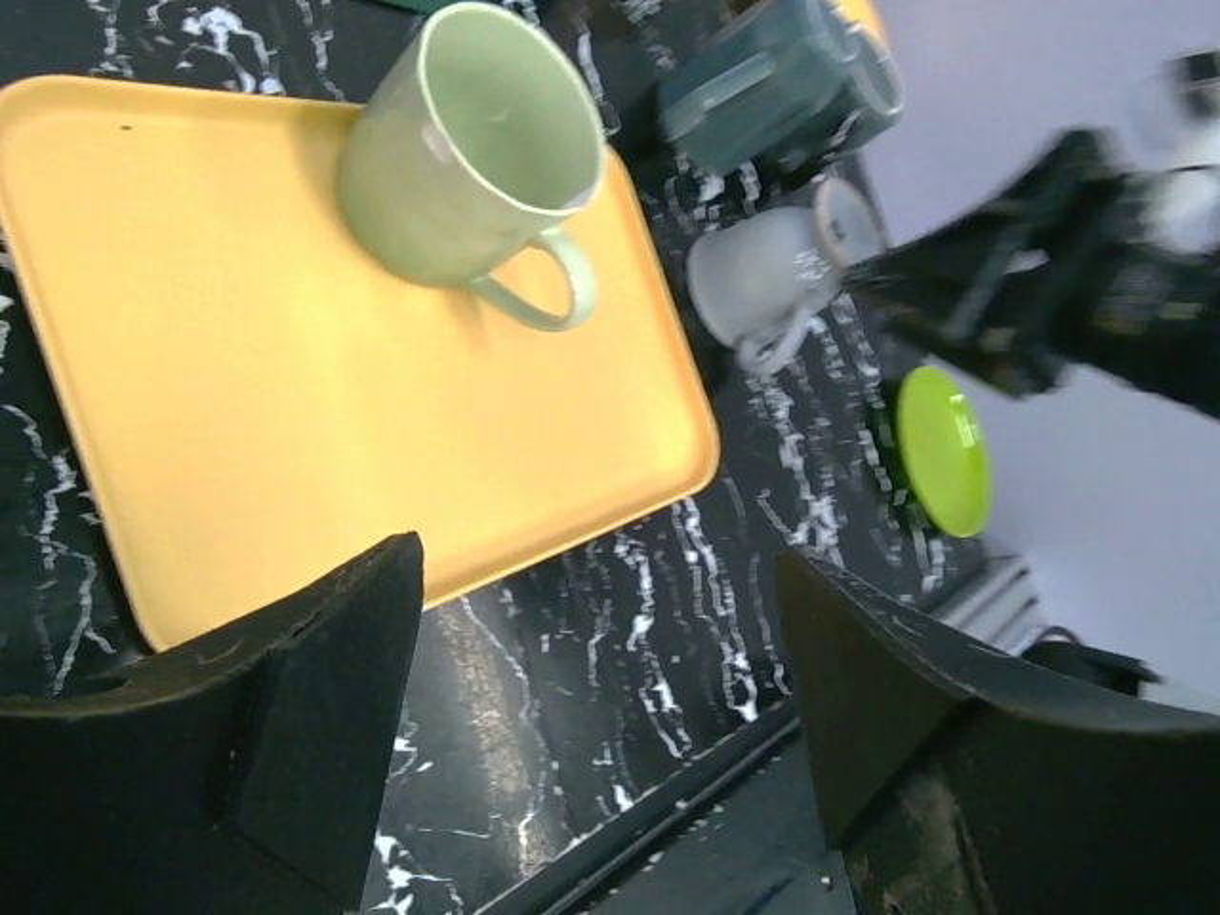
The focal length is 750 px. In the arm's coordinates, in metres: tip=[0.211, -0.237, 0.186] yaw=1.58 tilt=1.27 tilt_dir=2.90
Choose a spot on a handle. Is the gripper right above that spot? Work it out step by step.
Handle: at (765, 353)
Spot straight below the gripper: (308, 626)
Gap right in the image ≈ 0.259 m
Gap up in the image ≈ 0.191 m
Image right, in the arm's axes = (cos(yaw), sin(yaw)) = (cos(1.58), sin(1.58)) = (-0.009, 1.000)
Image up, in the arm's axes = (-sin(yaw), cos(yaw)) = (-1.000, -0.009)
Move = gap right × image right + gap up × image up = 0.259 × (-0.009, 1.000) + 0.191 × (-1.000, -0.009) = (-0.193, 0.257) m
Goal = tip + move = (0.211, -0.237) + (-0.193, 0.257) = (0.018, 0.020) m
Length of the move = √((-0.193)² + 0.257²) = 0.321 m
Lined up (within 0.02 m)? 0.321 ≥ 0.02, so no
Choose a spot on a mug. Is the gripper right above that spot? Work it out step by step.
Mug: at (443, 161)
Spot straight below the gripper: (308, 626)
Gap right in the image ≈ -0.001 m
Gap up in the image ≈ 0.159 m
Image right, in the arm's axes = (cos(yaw), sin(yaw)) = (cos(1.58), sin(1.58)) = (-0.009, 1.000)
Image up, in the arm's axes = (-sin(yaw), cos(yaw)) = (-1.000, -0.009)
Move = gap right × image right + gap up × image up = -0.001 × (-0.009, 1.000) + 0.159 × (-1.000, -0.009) = (-0.159, -0.002) m
Goal = tip + move = (0.211, -0.237) + (-0.159, -0.002) = (0.052, -0.239) m
Length of the move = √((-0.159)² + (-0.002)²) = 0.159 m
Lined up (within 0.02 m)? 0.159 ≥ 0.02, so no
